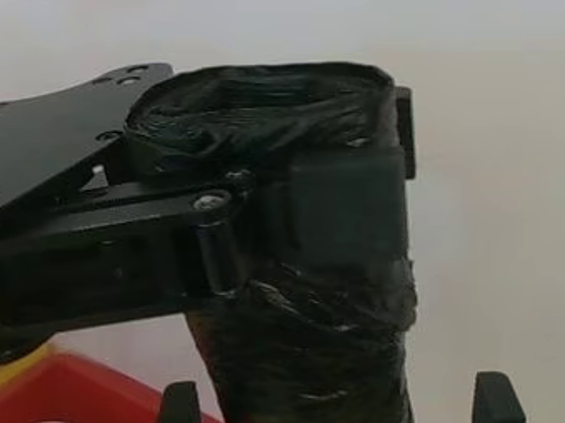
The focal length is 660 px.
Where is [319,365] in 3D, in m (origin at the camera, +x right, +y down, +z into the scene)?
(0.007, 0.030, 0.128)

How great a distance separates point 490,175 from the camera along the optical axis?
10.59 inches

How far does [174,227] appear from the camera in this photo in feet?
0.331

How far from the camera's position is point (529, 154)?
25.8cm

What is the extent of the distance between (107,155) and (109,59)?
0.249 m

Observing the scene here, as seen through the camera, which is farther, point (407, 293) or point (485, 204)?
point (485, 204)

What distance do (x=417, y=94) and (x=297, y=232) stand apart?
18.0 cm

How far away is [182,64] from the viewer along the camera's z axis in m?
0.329

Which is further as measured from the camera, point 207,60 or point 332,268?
point 207,60

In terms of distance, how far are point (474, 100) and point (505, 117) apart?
0.014 m

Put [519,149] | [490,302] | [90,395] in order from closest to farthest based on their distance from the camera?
[519,149] < [490,302] < [90,395]

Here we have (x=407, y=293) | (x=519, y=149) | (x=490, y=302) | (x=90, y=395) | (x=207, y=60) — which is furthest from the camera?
(x=90, y=395)

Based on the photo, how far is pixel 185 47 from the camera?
12.78 inches

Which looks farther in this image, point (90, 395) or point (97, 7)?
point (90, 395)

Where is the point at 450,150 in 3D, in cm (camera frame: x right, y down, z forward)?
(7.1, -2.5, 27.4)

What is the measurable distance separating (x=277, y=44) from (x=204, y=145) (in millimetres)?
200

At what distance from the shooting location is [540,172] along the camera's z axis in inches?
10.15

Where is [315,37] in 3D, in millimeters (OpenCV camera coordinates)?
(15, -75, 287)

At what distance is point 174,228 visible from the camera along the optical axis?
0.101m

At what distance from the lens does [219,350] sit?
5.21 inches

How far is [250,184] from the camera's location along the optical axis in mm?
106

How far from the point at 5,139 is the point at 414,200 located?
0.195 meters

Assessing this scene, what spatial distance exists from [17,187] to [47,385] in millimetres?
374
